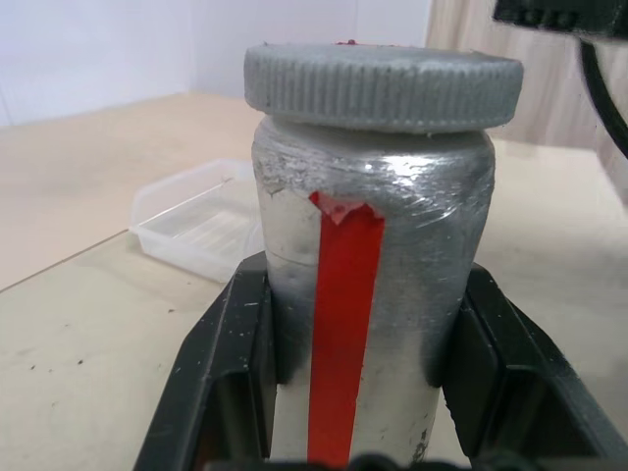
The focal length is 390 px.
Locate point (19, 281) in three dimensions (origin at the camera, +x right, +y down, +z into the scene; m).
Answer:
(-0.196, 0.030, 0.253)

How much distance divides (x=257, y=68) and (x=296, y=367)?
5.6 centimetres

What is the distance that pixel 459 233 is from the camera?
6.2 centimetres

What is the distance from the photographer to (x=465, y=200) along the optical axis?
2.39 inches

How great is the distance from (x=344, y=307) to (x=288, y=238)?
15 millimetres

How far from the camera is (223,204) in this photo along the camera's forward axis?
0.352 m

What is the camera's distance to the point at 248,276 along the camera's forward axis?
3.06 inches

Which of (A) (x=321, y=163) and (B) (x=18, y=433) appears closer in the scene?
(A) (x=321, y=163)

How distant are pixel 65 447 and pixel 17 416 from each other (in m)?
0.032

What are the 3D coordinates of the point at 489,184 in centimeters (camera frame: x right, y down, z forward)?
(2.9, -0.9, 6.4)

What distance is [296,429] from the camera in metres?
0.086

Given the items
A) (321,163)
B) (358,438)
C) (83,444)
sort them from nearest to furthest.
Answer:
(321,163)
(358,438)
(83,444)

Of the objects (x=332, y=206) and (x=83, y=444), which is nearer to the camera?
(x=332, y=206)

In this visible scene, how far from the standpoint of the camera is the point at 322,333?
6.7 cm

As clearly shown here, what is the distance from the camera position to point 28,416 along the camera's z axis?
16.8 cm

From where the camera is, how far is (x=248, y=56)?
0.062 meters

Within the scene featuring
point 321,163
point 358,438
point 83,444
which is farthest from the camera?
point 83,444

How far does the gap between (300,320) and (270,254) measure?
0.013 m

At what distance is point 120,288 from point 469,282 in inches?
9.24

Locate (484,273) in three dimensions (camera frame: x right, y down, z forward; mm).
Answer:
(35, 8, 80)

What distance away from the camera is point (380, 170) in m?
0.057

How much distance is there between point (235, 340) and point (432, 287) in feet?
0.109
